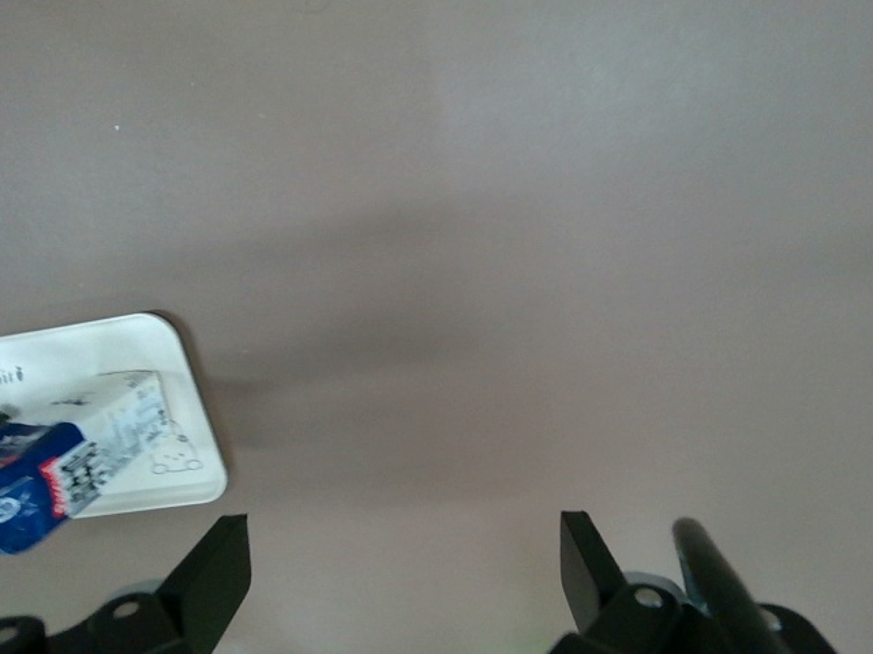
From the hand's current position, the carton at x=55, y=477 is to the left.
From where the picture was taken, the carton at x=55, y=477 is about 40.7 cm away.
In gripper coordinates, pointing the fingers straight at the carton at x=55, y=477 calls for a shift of 28.6 cm to the left and 8.4 cm down.
